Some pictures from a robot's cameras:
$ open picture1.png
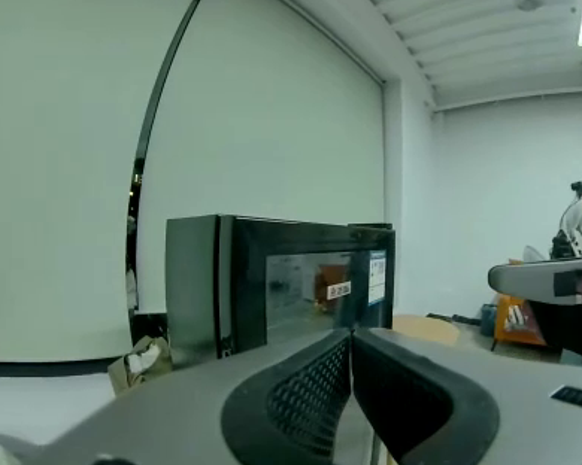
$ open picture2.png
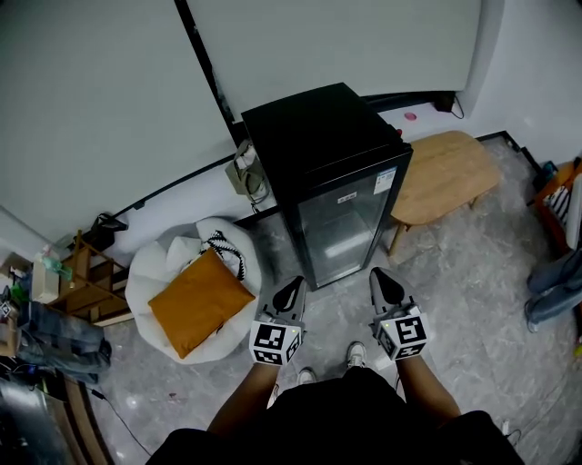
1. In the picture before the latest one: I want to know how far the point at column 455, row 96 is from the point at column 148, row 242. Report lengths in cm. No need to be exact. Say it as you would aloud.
three hundred fourteen centimetres
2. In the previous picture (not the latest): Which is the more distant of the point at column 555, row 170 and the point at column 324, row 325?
the point at column 555, row 170
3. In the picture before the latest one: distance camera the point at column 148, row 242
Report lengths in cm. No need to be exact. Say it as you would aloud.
eighty-nine centimetres
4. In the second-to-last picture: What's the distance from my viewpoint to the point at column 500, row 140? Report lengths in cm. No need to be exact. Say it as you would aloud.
one hundred sixty-seven centimetres
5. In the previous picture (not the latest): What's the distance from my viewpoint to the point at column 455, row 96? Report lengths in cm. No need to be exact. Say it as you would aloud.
one hundred ninety-two centimetres
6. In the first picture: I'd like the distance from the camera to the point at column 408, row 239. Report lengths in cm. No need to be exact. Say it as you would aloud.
one hundred seventy-five centimetres
